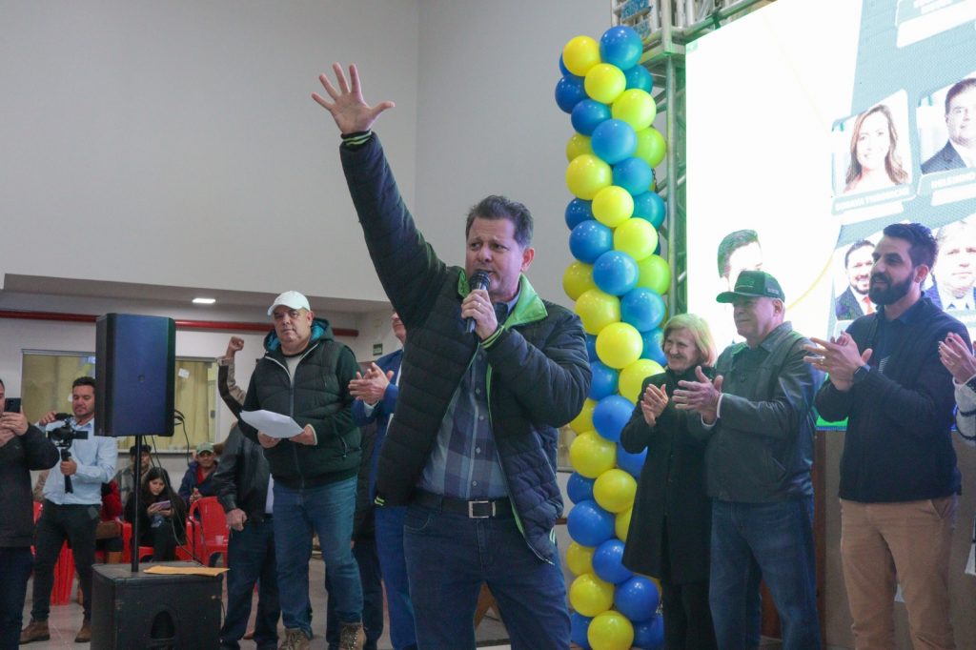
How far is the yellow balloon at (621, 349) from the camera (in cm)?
452.0
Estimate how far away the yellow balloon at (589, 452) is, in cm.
457.8
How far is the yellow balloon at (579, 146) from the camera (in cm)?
495.3
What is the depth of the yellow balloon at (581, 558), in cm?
467.2
